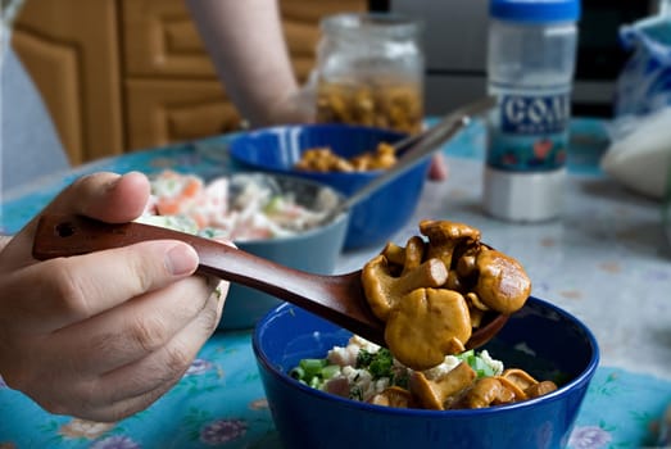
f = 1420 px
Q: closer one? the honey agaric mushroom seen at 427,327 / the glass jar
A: The honey agaric mushroom.
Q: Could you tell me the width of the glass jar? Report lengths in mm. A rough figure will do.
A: 98 mm.
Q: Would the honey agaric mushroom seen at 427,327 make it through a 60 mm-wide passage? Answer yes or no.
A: Yes.
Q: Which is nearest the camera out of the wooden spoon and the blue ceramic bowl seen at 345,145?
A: The wooden spoon.
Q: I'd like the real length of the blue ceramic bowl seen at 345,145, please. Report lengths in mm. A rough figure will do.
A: 147 mm.
